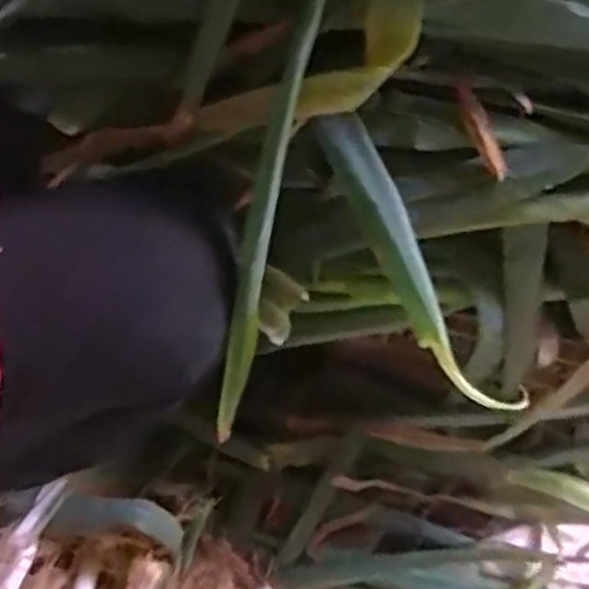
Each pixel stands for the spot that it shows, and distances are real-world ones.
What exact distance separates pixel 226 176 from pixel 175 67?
7.8 cm

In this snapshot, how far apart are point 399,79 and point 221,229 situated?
160mm

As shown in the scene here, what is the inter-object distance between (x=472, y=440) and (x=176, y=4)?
0.479m

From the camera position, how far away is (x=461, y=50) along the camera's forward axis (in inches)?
17.96

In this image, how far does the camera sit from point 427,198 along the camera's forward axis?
47.8 centimetres

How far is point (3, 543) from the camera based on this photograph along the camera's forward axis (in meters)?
0.606

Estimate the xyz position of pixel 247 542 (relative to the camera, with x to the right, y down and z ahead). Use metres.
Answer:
(-0.049, 0.248, 0.743)

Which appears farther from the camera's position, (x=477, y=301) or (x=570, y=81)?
(x=477, y=301)

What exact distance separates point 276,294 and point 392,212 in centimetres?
11.8

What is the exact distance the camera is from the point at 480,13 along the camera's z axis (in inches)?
16.54

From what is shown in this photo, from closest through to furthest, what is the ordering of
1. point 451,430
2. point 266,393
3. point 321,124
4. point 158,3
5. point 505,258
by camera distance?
point 158,3
point 321,124
point 505,258
point 451,430
point 266,393

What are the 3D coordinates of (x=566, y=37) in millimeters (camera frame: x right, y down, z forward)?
(184, -174, 458)

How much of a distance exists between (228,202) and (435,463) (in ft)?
1.435

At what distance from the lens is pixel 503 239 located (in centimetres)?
52.0

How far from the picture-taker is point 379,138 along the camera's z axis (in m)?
0.465

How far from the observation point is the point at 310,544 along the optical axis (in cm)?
72.5

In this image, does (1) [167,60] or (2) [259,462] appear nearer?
(1) [167,60]

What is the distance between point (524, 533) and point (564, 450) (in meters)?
0.093

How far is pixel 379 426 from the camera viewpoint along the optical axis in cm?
71.5

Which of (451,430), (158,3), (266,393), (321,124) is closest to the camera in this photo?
(158,3)

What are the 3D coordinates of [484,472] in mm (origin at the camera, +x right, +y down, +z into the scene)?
(197, 182, 763)

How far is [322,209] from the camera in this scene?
50.1 cm

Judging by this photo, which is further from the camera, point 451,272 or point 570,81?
point 451,272
